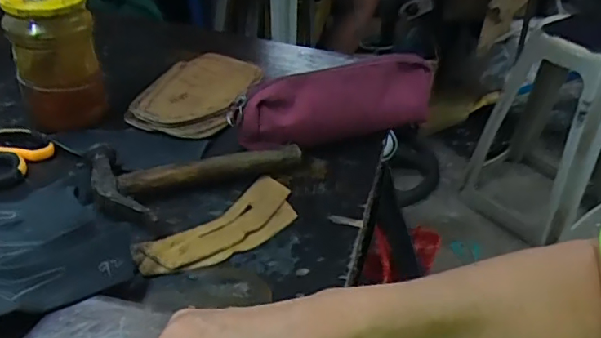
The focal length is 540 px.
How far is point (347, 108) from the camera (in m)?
0.532
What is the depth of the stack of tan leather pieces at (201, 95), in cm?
61.9
